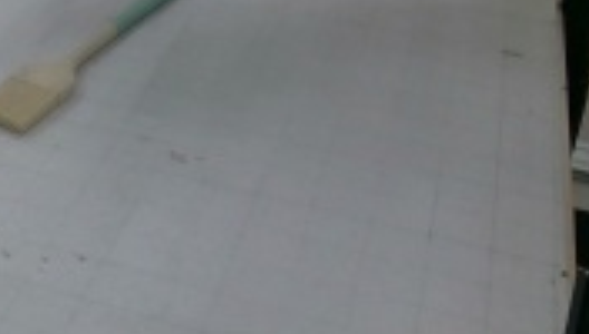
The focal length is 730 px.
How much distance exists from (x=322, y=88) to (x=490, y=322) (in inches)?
5.99

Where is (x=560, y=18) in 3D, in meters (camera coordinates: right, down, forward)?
(0.146, -0.082, 0.468)

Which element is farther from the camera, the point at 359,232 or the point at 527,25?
the point at 527,25

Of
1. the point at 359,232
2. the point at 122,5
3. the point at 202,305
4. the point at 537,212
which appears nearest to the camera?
the point at 202,305

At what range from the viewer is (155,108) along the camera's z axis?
355mm

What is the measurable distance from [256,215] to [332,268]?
0.04 metres

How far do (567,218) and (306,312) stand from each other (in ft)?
0.41

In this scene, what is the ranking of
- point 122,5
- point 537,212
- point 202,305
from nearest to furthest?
1. point 202,305
2. point 537,212
3. point 122,5

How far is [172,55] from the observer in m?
0.39

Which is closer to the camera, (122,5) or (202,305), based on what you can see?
(202,305)

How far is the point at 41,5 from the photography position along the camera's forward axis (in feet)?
1.38

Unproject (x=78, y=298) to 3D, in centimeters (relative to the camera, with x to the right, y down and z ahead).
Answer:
(-8.0, 4.9, 25.9)

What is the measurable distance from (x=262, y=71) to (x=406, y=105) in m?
0.07

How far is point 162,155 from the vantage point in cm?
32.9

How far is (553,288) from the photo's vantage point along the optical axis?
29.8cm

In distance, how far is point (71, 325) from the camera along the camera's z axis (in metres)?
0.25

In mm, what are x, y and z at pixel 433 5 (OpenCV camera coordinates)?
(76, -93, 464)

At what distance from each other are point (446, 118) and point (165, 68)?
141 mm

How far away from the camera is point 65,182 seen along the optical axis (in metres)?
0.31

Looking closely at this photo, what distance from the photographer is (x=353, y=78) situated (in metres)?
0.39

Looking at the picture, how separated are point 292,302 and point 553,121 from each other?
0.18 meters

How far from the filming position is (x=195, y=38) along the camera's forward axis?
16.09 inches
